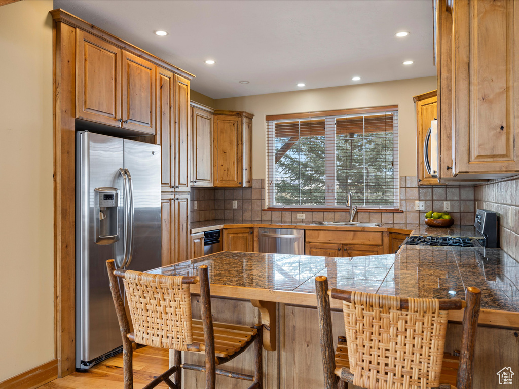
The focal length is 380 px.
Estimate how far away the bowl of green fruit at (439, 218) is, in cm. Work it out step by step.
Edges: (425, 219), (454, 222)
True size: about 30.5 cm
Size in the image = sqrt((454 - 425)^2 + (222 - 219)^2) = 29 px
Distance from the camera = focal length * true size / size in the image = 380 * 30.5 / 29 = 399.7 cm
